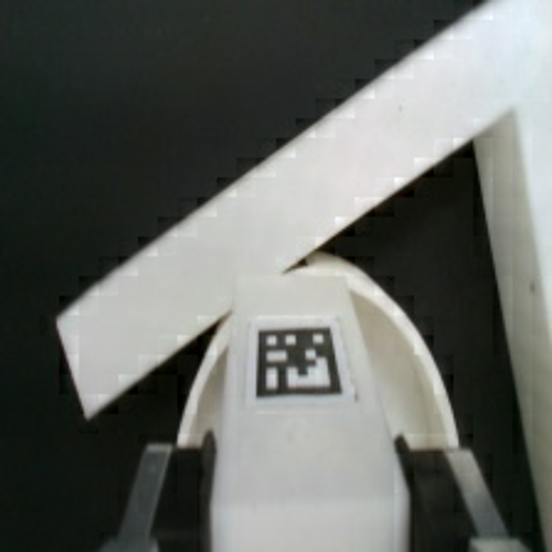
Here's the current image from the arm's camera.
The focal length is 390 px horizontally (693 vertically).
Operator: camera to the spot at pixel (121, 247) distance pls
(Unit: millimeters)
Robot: ~155 mm.
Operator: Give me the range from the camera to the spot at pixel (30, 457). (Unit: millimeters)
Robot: ~163 mm.
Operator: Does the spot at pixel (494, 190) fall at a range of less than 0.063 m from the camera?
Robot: No.
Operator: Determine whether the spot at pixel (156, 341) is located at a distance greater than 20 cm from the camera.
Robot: No.
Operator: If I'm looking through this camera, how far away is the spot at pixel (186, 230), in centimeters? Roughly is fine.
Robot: ~12 cm.
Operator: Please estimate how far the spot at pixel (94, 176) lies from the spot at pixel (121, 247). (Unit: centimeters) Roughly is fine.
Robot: ~2 cm.
